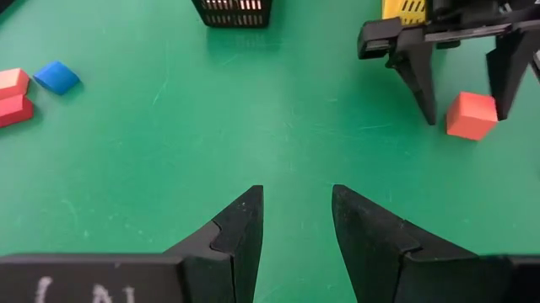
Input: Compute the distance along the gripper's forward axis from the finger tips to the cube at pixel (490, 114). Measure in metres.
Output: 0.140 m in the pointing direction.
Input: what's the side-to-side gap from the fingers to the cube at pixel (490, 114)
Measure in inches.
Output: 7.1 in to the right, approximately.
